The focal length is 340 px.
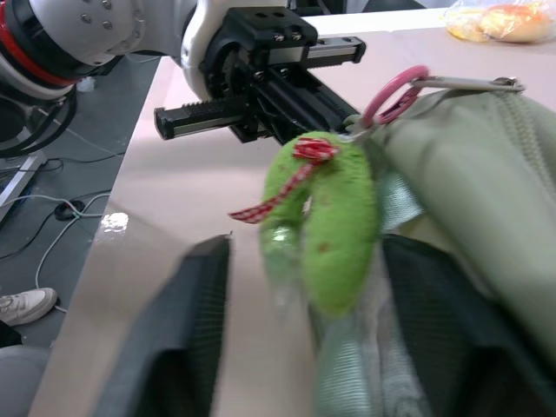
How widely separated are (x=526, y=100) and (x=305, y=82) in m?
0.090

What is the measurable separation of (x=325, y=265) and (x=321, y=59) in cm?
12.7

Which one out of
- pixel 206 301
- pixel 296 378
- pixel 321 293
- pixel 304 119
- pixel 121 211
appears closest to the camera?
pixel 206 301

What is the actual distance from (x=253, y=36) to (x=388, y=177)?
3.68 inches

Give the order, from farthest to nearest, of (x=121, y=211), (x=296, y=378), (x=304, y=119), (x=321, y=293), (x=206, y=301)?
(x=121, y=211), (x=296, y=378), (x=304, y=119), (x=321, y=293), (x=206, y=301)

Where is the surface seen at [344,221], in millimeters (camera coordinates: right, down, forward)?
(20, 3, 95)

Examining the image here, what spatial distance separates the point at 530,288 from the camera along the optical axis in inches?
2.51

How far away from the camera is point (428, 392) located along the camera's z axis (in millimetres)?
76

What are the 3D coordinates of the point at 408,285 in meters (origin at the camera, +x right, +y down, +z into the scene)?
(0.034, 0.019, 0.086)

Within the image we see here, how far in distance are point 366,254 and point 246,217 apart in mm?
50

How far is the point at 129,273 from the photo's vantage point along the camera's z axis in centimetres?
26.3

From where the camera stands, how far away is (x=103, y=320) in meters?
0.236

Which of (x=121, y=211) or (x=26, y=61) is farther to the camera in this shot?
(x=121, y=211)

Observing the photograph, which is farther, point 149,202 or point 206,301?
point 149,202

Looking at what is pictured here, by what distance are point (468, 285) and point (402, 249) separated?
0.021 meters

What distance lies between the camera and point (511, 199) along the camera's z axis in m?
0.073

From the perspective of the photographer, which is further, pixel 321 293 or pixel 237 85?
pixel 237 85

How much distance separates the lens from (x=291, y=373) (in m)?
0.199

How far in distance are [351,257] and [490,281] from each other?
33 mm

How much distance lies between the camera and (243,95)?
0.173 m

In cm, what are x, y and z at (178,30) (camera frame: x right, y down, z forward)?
(-5.5, -10.6, 20.1)

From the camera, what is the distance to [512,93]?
0.098m

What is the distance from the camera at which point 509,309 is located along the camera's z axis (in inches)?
2.60
